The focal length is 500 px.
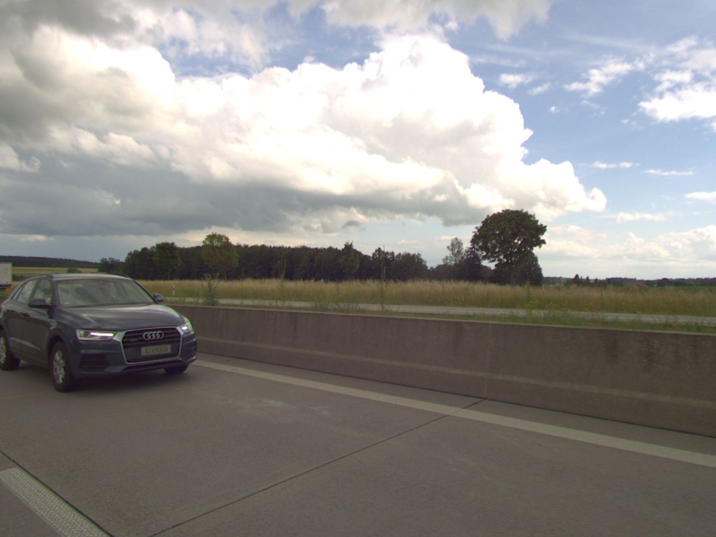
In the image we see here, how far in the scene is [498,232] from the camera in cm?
3762

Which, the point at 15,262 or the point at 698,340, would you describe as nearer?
the point at 698,340

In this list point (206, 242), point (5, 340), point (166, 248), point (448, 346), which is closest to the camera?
point (448, 346)

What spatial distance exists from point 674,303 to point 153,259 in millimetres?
65629

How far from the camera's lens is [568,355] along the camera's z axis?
217 inches

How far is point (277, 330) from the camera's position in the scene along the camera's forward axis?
8.77 metres

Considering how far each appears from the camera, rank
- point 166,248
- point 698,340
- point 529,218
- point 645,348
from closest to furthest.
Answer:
point 698,340, point 645,348, point 529,218, point 166,248

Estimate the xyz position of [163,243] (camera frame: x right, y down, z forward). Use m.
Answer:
(-28.33, -3.48, 73.66)

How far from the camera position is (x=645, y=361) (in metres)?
5.08

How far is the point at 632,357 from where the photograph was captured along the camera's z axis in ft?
16.8

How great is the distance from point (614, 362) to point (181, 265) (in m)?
76.1

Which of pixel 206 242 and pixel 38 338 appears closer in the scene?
pixel 38 338

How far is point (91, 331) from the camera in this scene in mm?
9389

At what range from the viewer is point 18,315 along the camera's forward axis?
8.85 meters

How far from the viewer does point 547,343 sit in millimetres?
5690

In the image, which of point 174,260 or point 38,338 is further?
point 174,260

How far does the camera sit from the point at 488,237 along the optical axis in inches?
1492

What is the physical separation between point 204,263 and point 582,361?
206 feet

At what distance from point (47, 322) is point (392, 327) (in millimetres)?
6352

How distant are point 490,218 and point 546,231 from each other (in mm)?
4388

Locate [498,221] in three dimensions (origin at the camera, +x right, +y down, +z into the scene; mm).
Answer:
(10687, -3456, 38296)

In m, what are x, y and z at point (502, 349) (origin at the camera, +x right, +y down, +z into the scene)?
(1.73, 0.94, 6.02)

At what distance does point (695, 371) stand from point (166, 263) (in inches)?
2948
